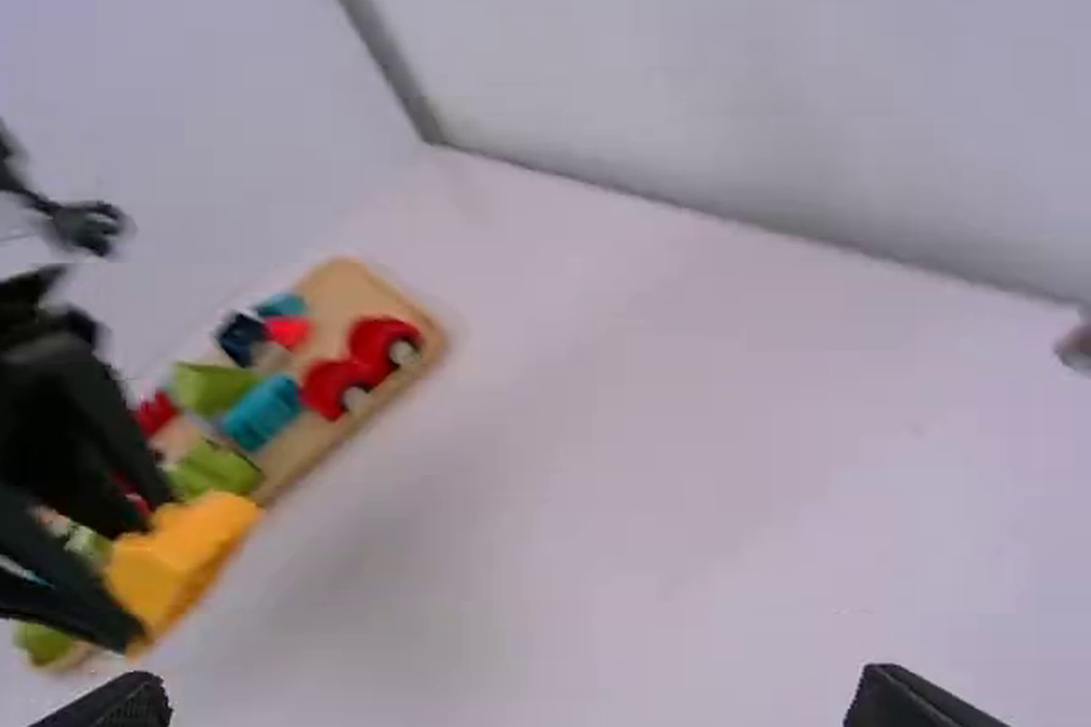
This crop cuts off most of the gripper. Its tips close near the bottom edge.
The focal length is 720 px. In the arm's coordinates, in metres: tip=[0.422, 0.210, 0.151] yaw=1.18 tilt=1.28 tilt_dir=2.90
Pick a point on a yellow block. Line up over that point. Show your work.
Yellow block: at (159, 574)
Spot straight below the gripper: below the image
Error right in the image: about -0.118 m
Error up in the image: about 0.071 m
Image right, in the arm's axes = (cos(yaw), sin(yaw)) = (cos(1.18), sin(1.18)) = (0.381, 0.925)
Image up, in the arm's axes = (-sin(yaw), cos(yaw)) = (-0.925, 0.381)
Move = error right * image right + error up * image up = -0.118 * (0.381, 0.925) + 0.071 * (-0.925, 0.381) = (-0.111, -0.082) m
Goal = tip + move = (0.422, 0.210) + (-0.111, -0.082) = (0.311, 0.128) m
Distance to move = sqrt((-0.111)^2 + (-0.082)^2) = 0.138 m
Already lined up (within 0.02 m)? 0.138 >= 0.02, so no
